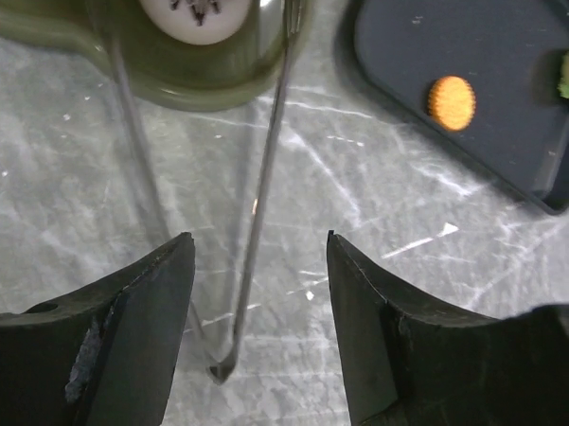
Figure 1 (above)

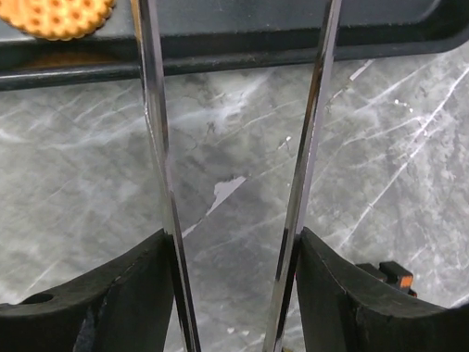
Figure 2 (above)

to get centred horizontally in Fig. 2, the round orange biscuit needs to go right.
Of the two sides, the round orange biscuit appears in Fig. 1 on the right.
